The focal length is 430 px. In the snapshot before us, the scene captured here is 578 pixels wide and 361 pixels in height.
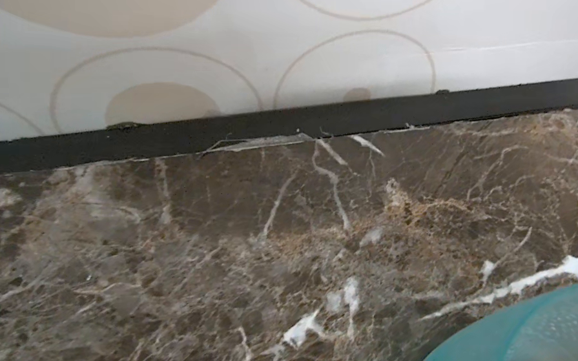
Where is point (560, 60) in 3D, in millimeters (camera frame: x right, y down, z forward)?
(188, -79, 270)

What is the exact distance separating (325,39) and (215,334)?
14.8cm

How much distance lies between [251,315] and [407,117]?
139mm

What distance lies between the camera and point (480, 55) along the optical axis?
25.8cm

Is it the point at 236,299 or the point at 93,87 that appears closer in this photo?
the point at 236,299

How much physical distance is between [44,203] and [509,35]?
0.263m

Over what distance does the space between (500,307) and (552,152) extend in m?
0.101

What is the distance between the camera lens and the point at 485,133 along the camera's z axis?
248 mm

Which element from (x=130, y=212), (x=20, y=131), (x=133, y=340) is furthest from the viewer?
(x=20, y=131)

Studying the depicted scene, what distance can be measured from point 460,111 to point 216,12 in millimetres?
152

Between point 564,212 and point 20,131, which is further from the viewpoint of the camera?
point 20,131

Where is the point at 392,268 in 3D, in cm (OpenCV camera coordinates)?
(5.5, 4.4, 22.2)

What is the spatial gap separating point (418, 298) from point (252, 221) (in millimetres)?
93

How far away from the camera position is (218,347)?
212mm

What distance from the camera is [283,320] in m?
0.215

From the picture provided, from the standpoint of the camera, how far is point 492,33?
244 millimetres

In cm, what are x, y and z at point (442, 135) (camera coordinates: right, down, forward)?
(9.2, -2.5, 24.8)

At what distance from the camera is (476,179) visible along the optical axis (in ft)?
0.781

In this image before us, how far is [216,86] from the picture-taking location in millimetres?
257

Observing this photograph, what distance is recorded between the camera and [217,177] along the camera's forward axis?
0.789 feet

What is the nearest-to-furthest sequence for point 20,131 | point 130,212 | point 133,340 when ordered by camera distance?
point 133,340
point 130,212
point 20,131

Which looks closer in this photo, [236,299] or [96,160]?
[236,299]

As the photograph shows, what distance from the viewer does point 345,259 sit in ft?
0.736
